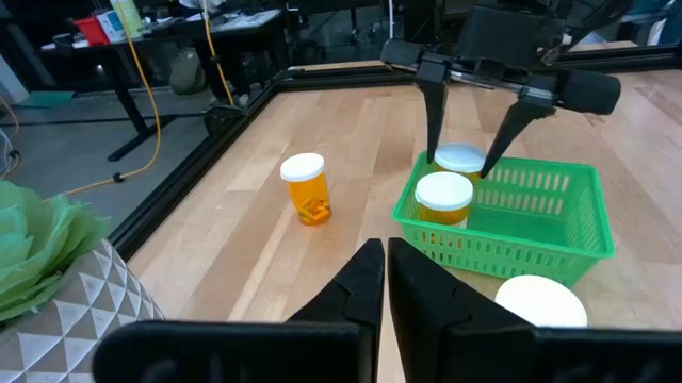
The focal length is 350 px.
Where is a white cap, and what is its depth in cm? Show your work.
Pixel: (443, 193)
Edge pixels: (415, 191), (472, 191)
Size in the image = 472 - 415 = 57 px
Physical size ≈ 4.5 cm
Depth = focal length × physical size / size in the image = 350 × 4.5 / 57 = 27.6 cm
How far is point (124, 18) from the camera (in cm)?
184.2
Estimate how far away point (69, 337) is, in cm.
16.5
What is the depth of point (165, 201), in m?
0.420
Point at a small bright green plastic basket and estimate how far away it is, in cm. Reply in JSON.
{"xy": [544, 216], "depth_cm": 33.2}
